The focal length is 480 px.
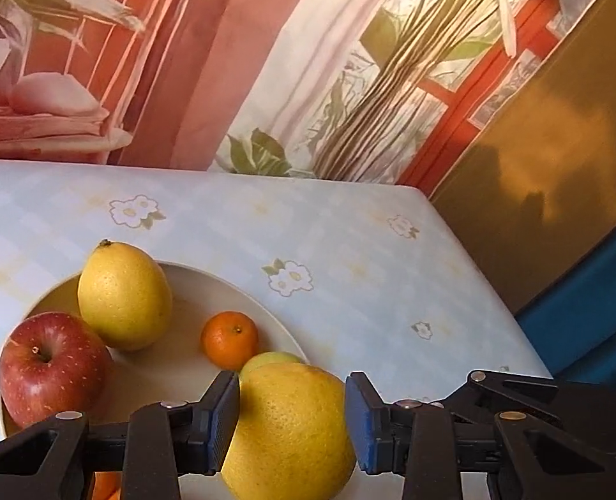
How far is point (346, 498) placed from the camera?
0.929 feet

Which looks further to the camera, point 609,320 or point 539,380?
point 609,320

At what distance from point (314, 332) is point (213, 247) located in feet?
0.343

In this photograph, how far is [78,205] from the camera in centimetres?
33.5

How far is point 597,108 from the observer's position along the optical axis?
61.7 centimetres

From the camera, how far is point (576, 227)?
739 millimetres

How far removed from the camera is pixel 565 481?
0.208ft

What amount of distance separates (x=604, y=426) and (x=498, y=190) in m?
0.636

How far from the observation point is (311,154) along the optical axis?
615mm

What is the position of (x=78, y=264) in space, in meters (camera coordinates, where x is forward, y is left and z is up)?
(0.301, 0.157, -0.009)

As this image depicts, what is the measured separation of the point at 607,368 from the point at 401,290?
0.468 m

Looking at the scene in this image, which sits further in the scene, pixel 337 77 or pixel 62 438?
pixel 337 77

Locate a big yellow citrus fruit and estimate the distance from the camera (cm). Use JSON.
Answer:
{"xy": [289, 442], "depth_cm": 14.4}

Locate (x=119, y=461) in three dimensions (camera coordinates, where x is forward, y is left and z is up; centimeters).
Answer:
(8.8, 3.9, -4.4)

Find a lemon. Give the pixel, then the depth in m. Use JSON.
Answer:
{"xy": [123, 291], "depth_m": 0.244}

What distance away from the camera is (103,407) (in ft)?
0.687

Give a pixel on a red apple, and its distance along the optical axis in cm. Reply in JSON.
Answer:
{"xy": [53, 367], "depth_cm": 18.8}

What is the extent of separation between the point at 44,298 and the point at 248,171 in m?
0.383

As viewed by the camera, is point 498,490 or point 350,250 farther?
point 350,250

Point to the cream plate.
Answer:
(183, 305)

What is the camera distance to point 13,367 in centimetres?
18.4
